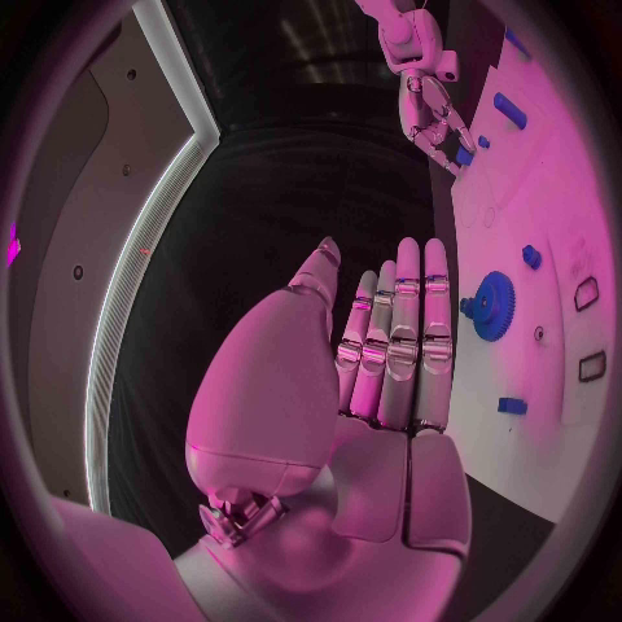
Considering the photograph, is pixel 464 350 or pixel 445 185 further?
pixel 445 185

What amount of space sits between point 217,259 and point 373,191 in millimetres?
738

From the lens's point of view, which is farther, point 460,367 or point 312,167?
point 312,167

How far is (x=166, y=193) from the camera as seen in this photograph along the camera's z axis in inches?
34.94

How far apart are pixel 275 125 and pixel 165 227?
3.241 feet

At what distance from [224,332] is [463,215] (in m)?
0.729

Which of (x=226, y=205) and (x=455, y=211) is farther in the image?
(x=226, y=205)

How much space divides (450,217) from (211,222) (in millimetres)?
1001

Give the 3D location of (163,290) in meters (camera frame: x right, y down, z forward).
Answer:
(-0.798, -0.087, 0.737)

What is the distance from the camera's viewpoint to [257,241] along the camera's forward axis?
702 millimetres

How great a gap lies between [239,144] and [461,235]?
1.448 meters

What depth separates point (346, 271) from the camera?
597 mm

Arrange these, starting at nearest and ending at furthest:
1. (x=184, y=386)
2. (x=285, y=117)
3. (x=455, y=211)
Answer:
(x=455, y=211)
(x=184, y=386)
(x=285, y=117)

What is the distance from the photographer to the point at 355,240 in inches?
24.57

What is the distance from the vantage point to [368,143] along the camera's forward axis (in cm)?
79.2

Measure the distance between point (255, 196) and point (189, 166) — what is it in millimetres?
827

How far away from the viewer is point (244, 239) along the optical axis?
28.39 inches

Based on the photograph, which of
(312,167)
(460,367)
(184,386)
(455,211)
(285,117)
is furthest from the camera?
(285,117)

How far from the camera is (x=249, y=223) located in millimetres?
743

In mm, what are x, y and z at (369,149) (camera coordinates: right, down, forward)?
(301, -695, 771)

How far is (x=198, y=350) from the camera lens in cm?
60.2

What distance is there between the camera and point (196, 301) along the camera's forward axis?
0.674m

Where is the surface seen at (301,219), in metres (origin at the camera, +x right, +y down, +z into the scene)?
(-0.052, -0.303, 0.693)
